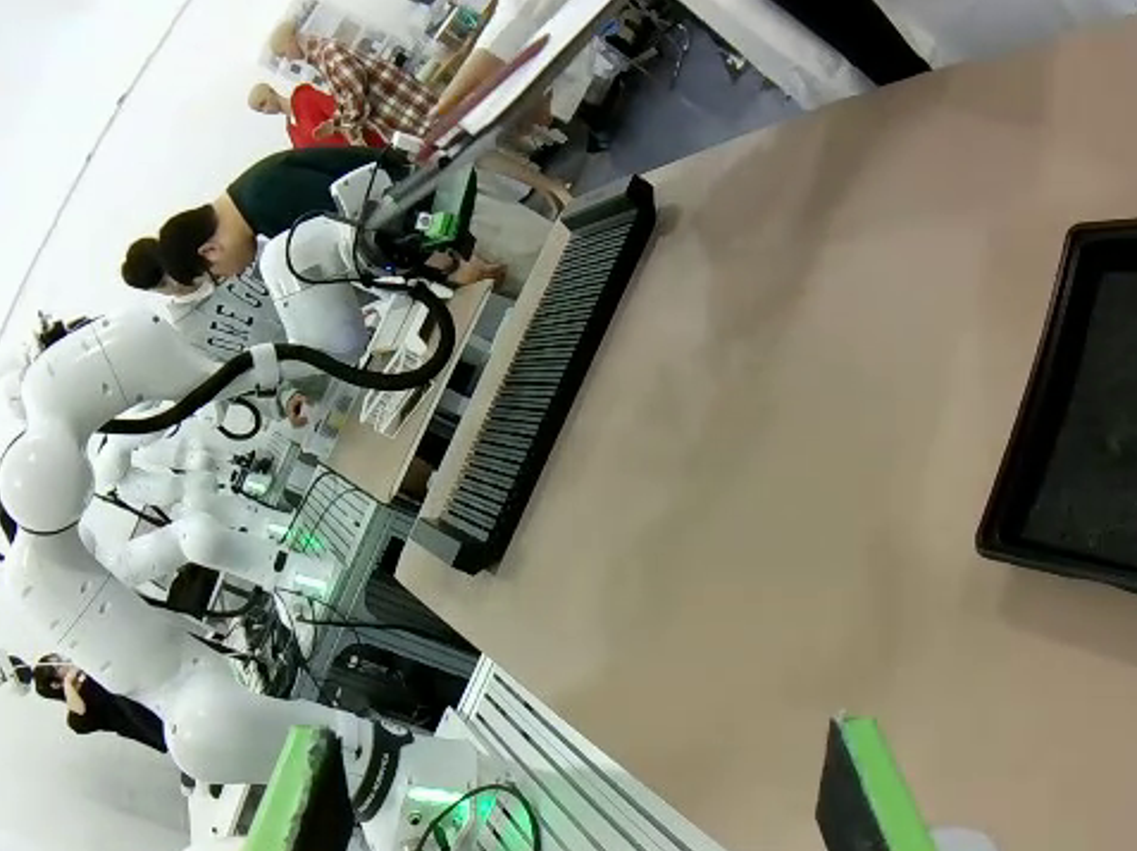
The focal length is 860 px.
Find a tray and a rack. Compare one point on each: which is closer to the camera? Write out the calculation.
Tray: at (1030, 480), depth ≈ 37.8 cm
Rack: at (542, 370), depth ≈ 97.2 cm
Compare the depths: 37.8 < 97.2
Closer: tray
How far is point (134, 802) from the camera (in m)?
4.298
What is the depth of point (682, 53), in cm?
368.4
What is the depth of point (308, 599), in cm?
207.6
